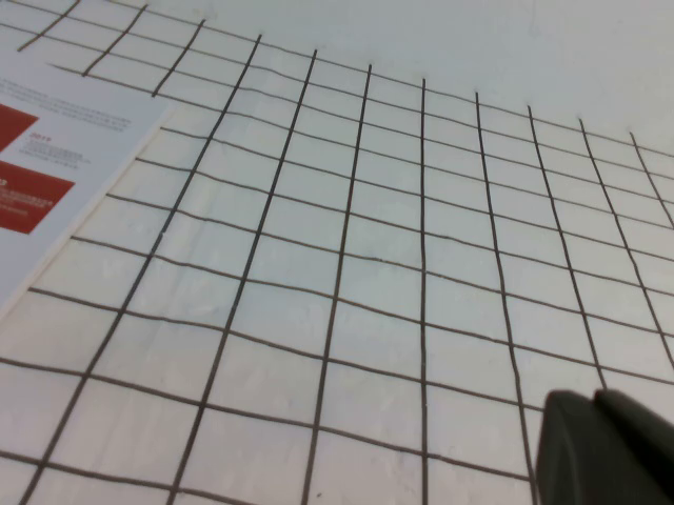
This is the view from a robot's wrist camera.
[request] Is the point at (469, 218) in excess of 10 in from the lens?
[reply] yes
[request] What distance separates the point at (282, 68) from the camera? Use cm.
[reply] 50.6 cm
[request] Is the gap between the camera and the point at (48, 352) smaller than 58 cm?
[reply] yes
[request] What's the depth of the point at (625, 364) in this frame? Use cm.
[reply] 35.6 cm
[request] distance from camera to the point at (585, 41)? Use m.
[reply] 0.528 m
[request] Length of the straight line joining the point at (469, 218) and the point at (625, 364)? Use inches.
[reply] 5.1 in
